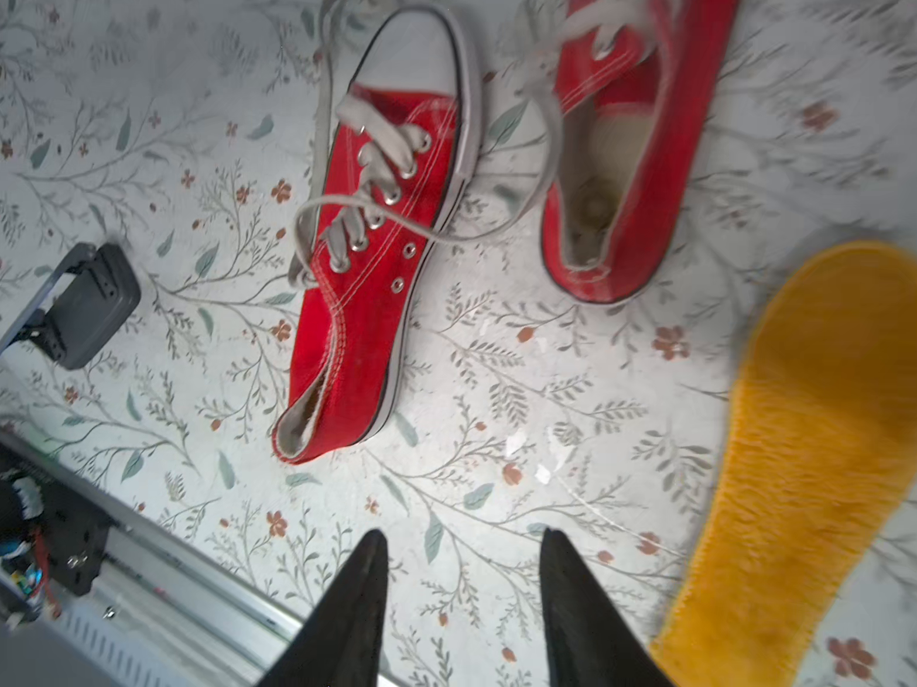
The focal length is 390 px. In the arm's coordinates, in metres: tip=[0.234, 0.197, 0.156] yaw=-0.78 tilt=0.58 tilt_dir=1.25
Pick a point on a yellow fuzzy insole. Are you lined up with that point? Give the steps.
Yellow fuzzy insole: pixel (838, 390)
Where the gripper would land: (539, 433)
Gap right in the picture ≈ 0.142 m
Gap up in the picture ≈ 0.029 m
Picture right, in the arm's axes = (cos(yaw), sin(yaw)) = (cos(-0.78), sin(-0.78)) = (0.711, -0.703)
Picture up, in the arm's axes = (-sin(yaw), cos(yaw)) = (0.703, 0.711)
Move = gap right × picture right + gap up × picture up = 0.142 × (0.711, -0.703) + 0.029 × (0.703, 0.711) = (0.121, -0.079) m
Target = tip + move = (0.234, 0.197) + (0.121, -0.079) = (0.355, 0.118) m
Distance to move = √(0.121² + (-0.079)²) = 0.145 m
Lined up (within 0.02 m)? 0.145 ≥ 0.02, so no
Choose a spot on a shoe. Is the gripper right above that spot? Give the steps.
Shoe: pixel (643, 51)
Where the gripper would land: (539, 433)
Gap right in the picture ≈ 0.053 m
Gap up in the picture ≈ 0.165 m
Picture right, in the arm's axes = (cos(yaw), sin(yaw)) = (cos(-0.78), sin(-0.78)) = (0.711, -0.703)
Picture up, in the arm's axes = (-sin(yaw), cos(yaw)) = (0.703, 0.711)
Move = gap right × picture right + gap up × picture up = 0.053 × (0.711, -0.703) + 0.165 × (0.703, 0.711) = (0.154, 0.080) m
Target = tip + move = (0.234, 0.197) + (0.154, 0.080) = (0.388, 0.277) m
Distance to move = √(0.154² + 0.080²) = 0.174 m
Lined up (within 0.02 m)? 0.174 ≥ 0.02, so no
